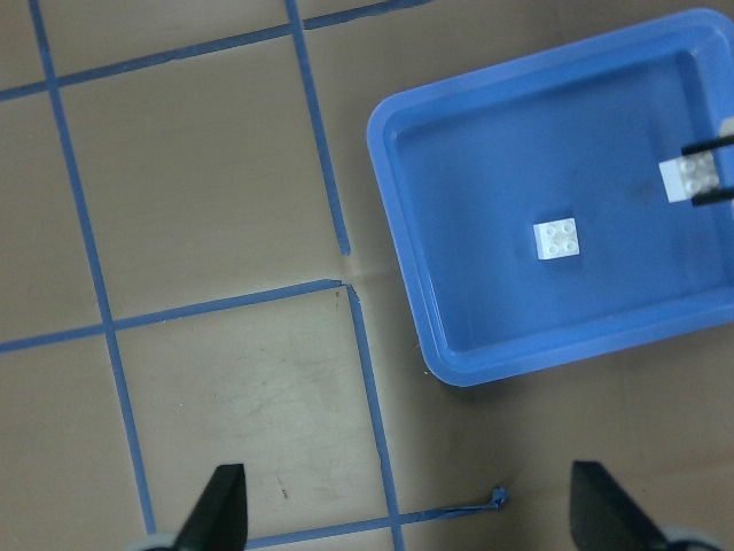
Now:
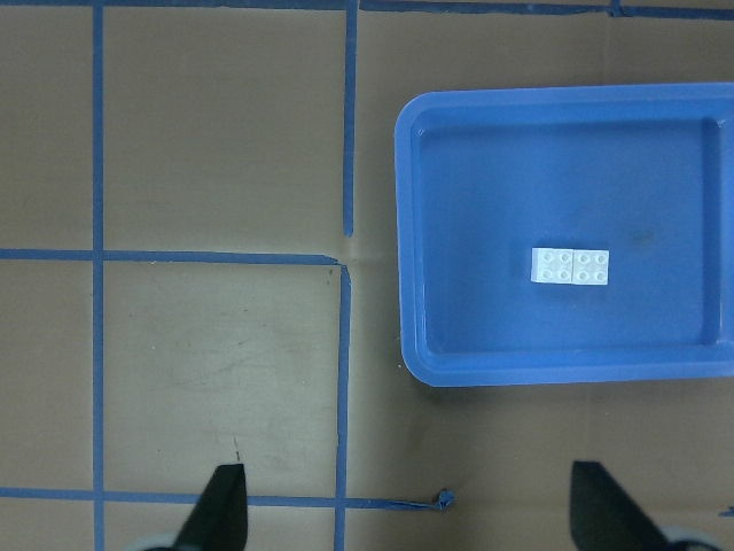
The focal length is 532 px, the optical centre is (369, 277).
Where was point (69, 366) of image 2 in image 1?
[105, 440]
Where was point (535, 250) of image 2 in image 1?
[536, 227]
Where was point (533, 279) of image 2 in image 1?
[541, 257]
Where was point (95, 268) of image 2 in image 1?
[108, 339]
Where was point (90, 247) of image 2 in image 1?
[99, 321]
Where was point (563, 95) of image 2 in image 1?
[528, 67]
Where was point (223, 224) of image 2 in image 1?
[221, 270]
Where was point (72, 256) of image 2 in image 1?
[85, 333]
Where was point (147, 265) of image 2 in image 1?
[157, 326]
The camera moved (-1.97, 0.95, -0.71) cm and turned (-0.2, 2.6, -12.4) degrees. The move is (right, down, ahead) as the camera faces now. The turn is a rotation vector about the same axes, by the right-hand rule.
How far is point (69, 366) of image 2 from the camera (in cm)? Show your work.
In image 1: (105, 440)
Lens distortion: small
Corrected for the turn = (105, 440) rotated by (0.2, -2.6, 12.4) degrees = (45, 378)
Disparity in x = 45 - 69 = -24 px
Pixels from centre = 45 - 369 = -324 px
Depth = (focal length * move right - pixels from centre * move ahead) / disparity = (532 * (-1.97) - (-324) * (-0.71)) / (-24) = (-1048.04 - 230.04) / (-24) = -1278.08 / (-24) = 53.3 cm
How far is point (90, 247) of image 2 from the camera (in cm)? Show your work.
In image 1: (99, 321)
Lens distortion: small
Corrected for the turn = (99, 321) rotated by (0.2, -2.6, 12.4) degrees = (65, 257)
Disparity in x = 65 - 90 = -25 px
Pixels from centre = 65 - 369 = -304 px
Depth = (focal length * move right - pixels from centre * move ahead) / disparity = (532 * (-1.97) - (-304) * (-0.71)) / (-25) = (-1048.04 - 215.84) / (-25) = -1263.88 / (-25) = 50.6 cm
